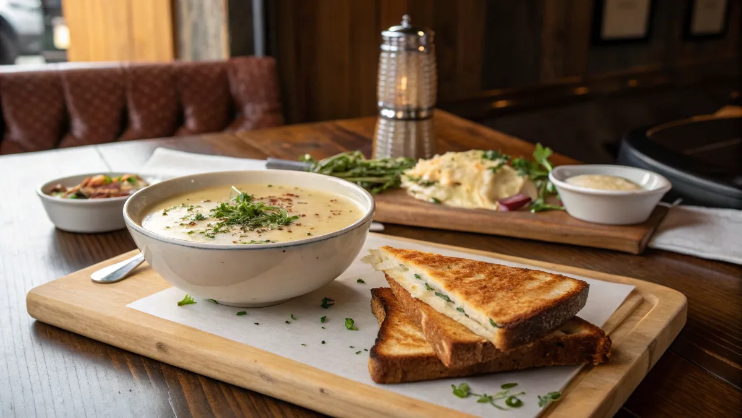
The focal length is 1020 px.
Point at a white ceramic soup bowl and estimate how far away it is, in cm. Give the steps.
Position in the image: (251, 261)
Endpoints: (137, 245), (364, 241)
Size in the image = √((364 - 137)² + (245 - 241)²) = 227 px
Physical size ≈ 14.7 cm
Distance from the camera = focal length · physical size / size in the image = 1020 · 14.7 / 227 = 66.1 cm
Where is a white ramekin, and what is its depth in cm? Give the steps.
Position in the image: (609, 199)
Endpoints: (556, 189), (660, 197)
Size in the image = √((660 - 556)² + (197 - 189)²) = 104 px
Physical size ≈ 8.7 cm
Distance from the camera = focal length · physical size / size in the image = 1020 · 8.7 / 104 = 85.3 cm
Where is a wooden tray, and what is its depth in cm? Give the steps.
Position in the image: (516, 223)
Endpoints: (376, 207), (650, 236)
Size in the image = √((650 - 376)² + (236 - 207)²) = 276 px
Physical size ≈ 23.3 cm
Distance from the camera = focal length · physical size / size in the image = 1020 · 23.3 / 276 = 86.1 cm
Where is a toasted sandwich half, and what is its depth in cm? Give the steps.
Position in the image: (424, 363)
Endpoints: (373, 346), (609, 350)
Size in the image = √((609 - 373)² + (350 - 346)²) = 236 px
Physical size ≈ 14.6 cm
Distance from the camera = focal length · physical size / size in the image = 1020 · 14.6 / 236 = 63.1 cm
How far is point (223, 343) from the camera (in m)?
0.652
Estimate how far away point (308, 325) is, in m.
0.674
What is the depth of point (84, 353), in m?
0.668
